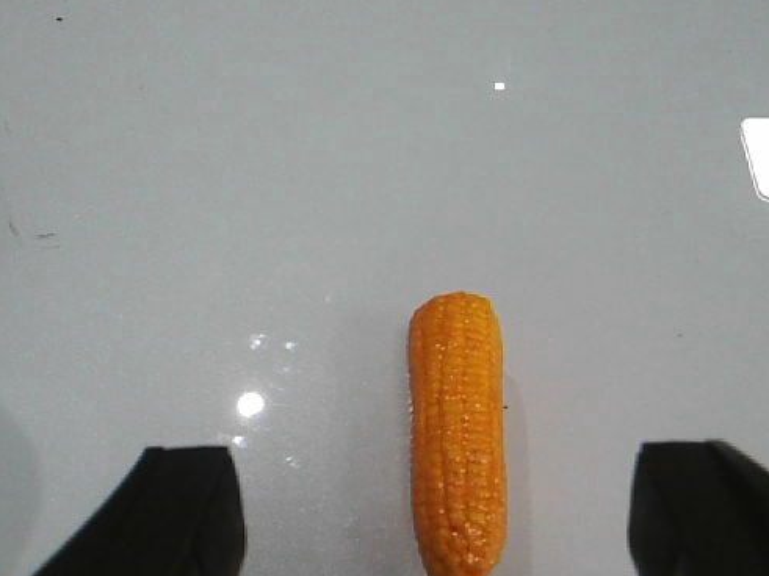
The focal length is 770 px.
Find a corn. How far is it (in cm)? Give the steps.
Position in the image: (458, 437)
Endpoints: (410, 449), (504, 447)
Apparent size = √((504 - 410)² + (449 - 447)²) = 94 px
Physical size ≈ 3.9 cm
Depth = focal length · physical size / apparent size = 770 · 3.9 / 94 = 31.9 cm
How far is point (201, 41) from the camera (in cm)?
55.5
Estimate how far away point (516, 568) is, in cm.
32.3
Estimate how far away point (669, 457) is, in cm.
9.8
